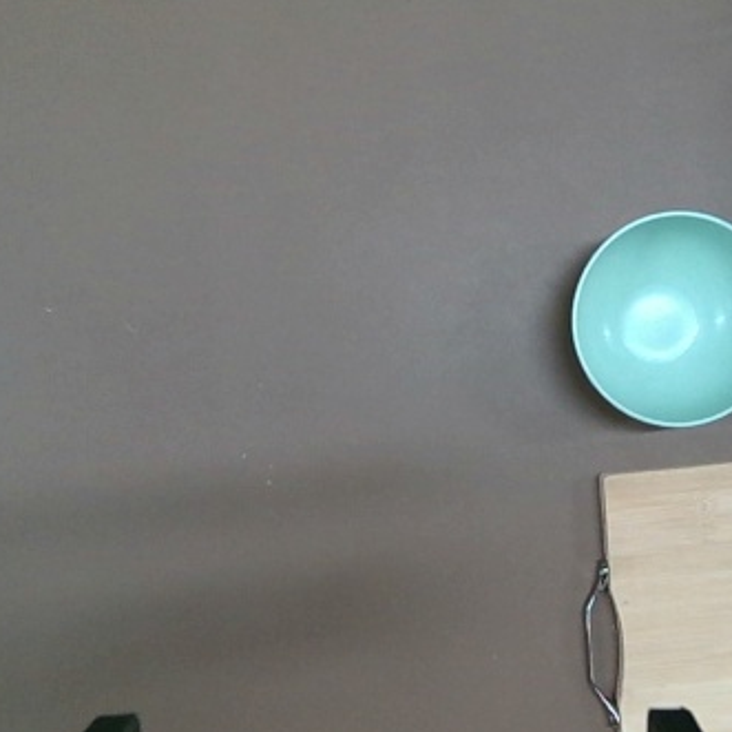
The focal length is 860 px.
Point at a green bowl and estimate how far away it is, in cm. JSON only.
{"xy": [677, 308], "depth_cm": 57.1}
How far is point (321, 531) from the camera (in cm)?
58.4
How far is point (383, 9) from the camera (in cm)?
56.7
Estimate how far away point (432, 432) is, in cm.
58.2
